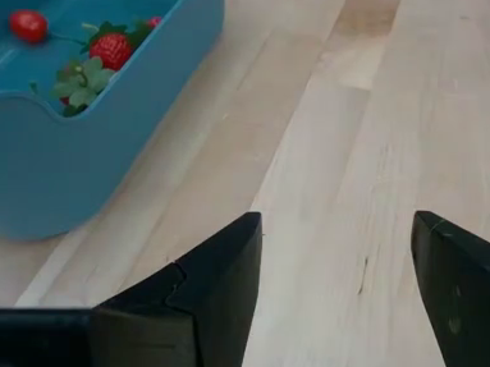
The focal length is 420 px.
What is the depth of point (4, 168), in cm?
17.2
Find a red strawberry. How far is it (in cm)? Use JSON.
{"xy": [110, 47], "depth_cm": 28.7}
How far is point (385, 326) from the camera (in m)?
0.209
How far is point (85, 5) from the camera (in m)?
0.361
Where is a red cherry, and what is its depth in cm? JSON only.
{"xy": [28, 22], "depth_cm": 31.8}
